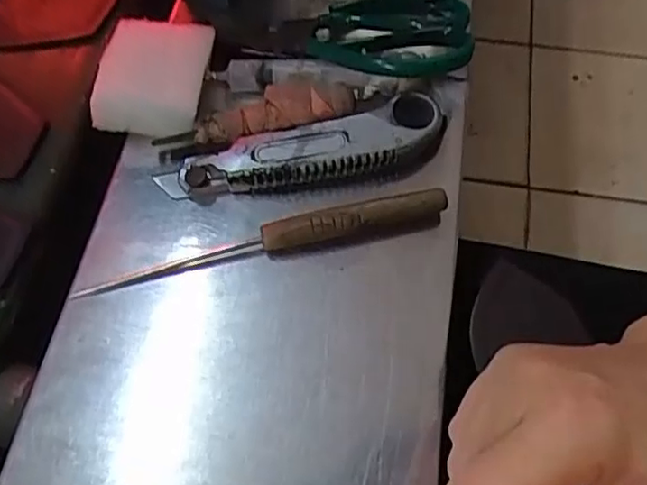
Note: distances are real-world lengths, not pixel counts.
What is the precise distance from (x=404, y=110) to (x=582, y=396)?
0.22 metres

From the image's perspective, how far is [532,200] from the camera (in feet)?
4.25

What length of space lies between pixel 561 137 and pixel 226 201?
1142mm

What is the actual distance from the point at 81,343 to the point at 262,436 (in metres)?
0.10

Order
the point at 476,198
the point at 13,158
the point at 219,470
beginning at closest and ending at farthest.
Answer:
the point at 219,470
the point at 13,158
the point at 476,198

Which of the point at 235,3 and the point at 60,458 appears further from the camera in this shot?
the point at 235,3

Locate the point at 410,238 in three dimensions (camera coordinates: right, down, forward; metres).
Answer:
(0.049, -0.002, 0.361)

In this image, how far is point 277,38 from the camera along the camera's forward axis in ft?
1.35

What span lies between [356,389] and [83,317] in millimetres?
145

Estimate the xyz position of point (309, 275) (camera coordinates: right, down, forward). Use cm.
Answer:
(-0.8, 1.8, 34.3)

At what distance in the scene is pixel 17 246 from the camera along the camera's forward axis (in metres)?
0.36

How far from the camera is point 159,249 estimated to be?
35.4cm

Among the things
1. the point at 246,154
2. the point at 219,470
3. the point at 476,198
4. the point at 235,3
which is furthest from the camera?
the point at 476,198

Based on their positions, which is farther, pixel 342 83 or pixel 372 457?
pixel 342 83

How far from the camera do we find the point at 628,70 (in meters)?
1.42

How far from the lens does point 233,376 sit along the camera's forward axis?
12.36 inches

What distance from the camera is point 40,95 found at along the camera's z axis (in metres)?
0.42

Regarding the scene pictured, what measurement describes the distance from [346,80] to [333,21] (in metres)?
0.06

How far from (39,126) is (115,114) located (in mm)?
70

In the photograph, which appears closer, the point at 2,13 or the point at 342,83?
the point at 342,83

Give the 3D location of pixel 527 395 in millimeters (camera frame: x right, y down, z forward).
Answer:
(67, 51, 211)

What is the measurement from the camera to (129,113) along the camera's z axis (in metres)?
0.38

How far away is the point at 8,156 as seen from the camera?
403 mm
